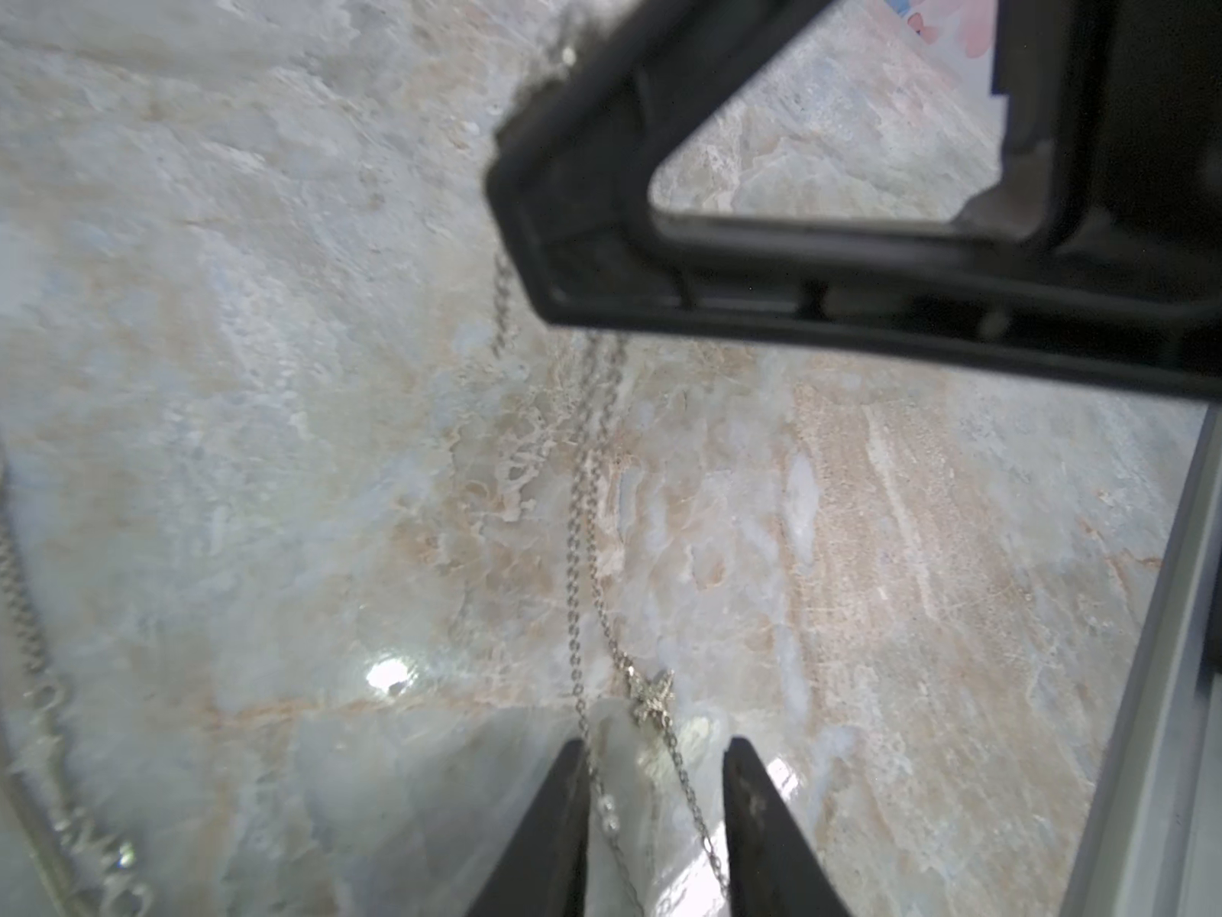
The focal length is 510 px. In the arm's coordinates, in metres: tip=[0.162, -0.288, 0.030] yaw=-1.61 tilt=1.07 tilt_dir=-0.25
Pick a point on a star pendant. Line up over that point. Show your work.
Star pendant: at (651, 694)
Spot straight below the gripper: (625, 764)
Error right in the image ≈ 0.006 m
Error up in the image ≈ 0.013 m
Image right, in the arm's axes = (cos(yaw), sin(yaw)) = (cos(-1.61), sin(-1.61)) = (-0.039, -0.999)
Image up, in the arm's axes = (-sin(yaw), cos(yaw)) = (0.999, -0.039)
Move = error right × image right + error up × image up = 0.006 × (-0.039, -0.999) + 0.013 × (0.999, -0.039) = (0.013, -0.007) m
Target = tip + move = (0.162, -0.288) + (0.013, -0.007) = (0.175, -0.295) m
Distance to move = √(0.013² + (-0.007)²) = 0.015 m
Lined up already (within 0.02 m)? 0.015 < 0.02, so yes
